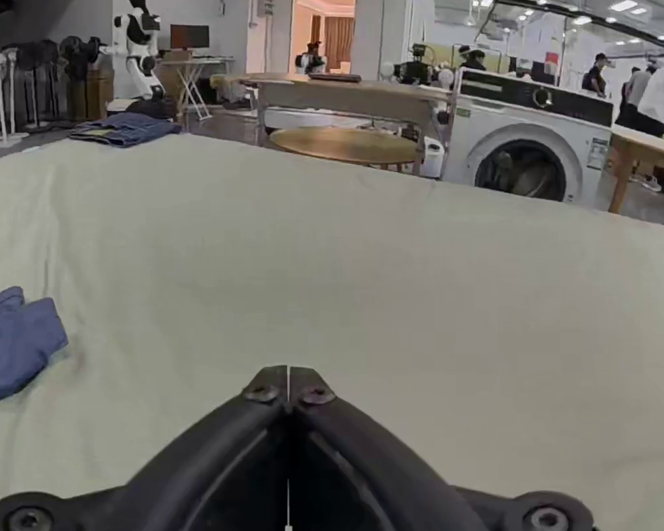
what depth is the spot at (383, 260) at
48.9 cm.
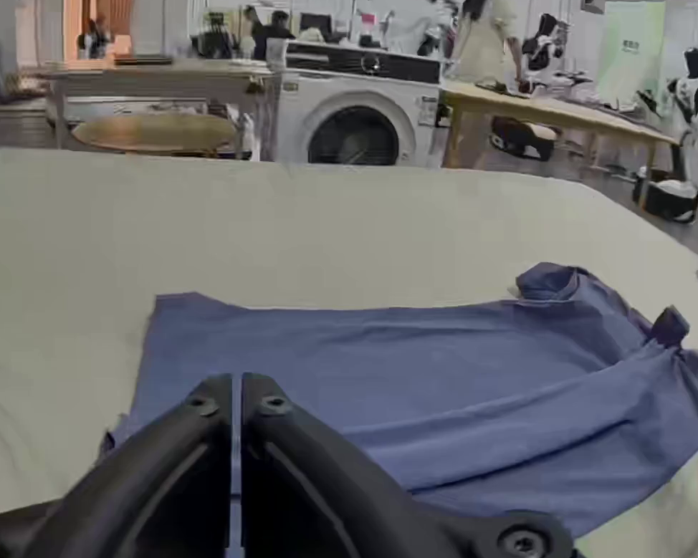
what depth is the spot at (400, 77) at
129.6 cm.
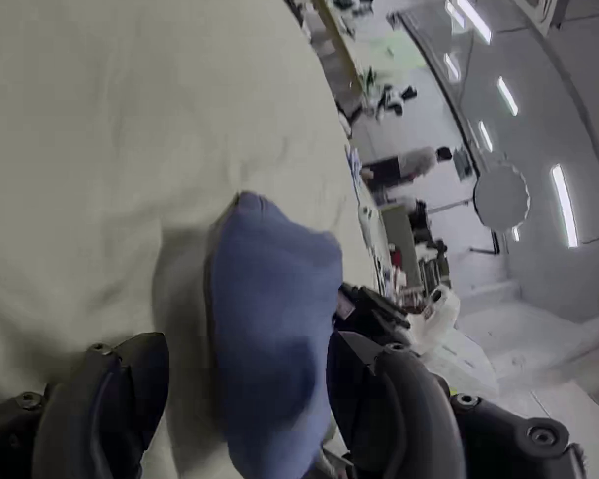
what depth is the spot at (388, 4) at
484.6 cm.
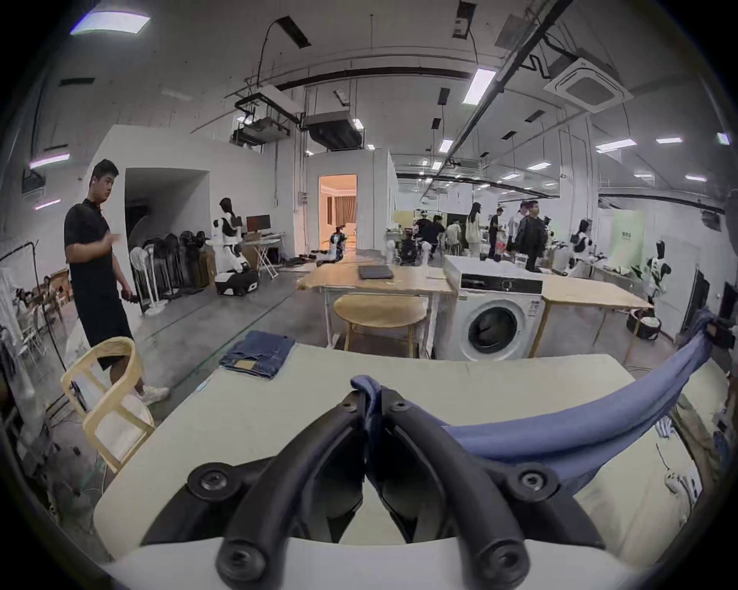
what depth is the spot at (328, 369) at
79.5 cm.
